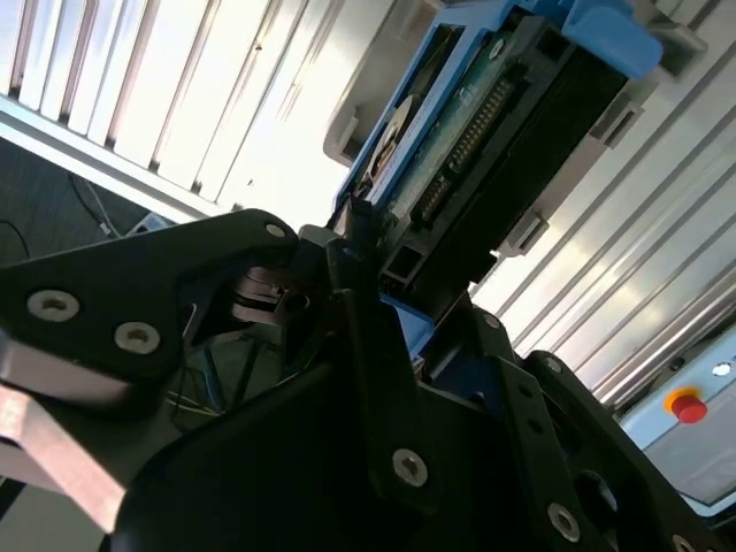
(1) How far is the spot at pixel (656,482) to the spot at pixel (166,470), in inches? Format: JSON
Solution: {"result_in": 3.7}
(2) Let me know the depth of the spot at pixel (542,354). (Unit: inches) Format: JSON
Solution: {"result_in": 5.0}
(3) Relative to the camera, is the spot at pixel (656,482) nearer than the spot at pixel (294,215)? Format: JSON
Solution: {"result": true}
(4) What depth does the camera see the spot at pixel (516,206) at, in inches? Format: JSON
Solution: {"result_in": 4.4}
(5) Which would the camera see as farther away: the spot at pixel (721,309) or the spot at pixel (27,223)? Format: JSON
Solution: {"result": "spot at pixel (27,223)"}
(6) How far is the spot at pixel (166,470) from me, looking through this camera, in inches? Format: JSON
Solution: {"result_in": 2.3}
